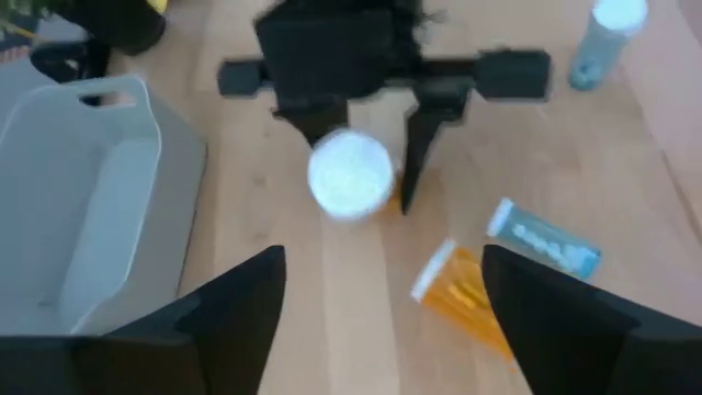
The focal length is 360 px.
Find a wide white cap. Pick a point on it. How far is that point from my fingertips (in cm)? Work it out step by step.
Where the fingertips would meet: pixel (387, 263), depth ≈ 11.0 cm
Wide white cap: pixel (349, 168), depth ≈ 18.3 cm
Forward = object depth - fingertip depth = 18.3 - 11.0 = 7.3 cm
Right of the fingertips ≈ -1.3 cm
Down from the fingertips ≈ -3.6 cm
Straight-line distance = sqrt(forward^2 + right^2 + down^2) = sqrt(7.3^2 + (-1.3)^2 + (-3.6)^2) = 8.2 cm
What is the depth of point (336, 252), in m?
0.264
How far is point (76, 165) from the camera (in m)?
0.330
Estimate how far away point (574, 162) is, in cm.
23.9
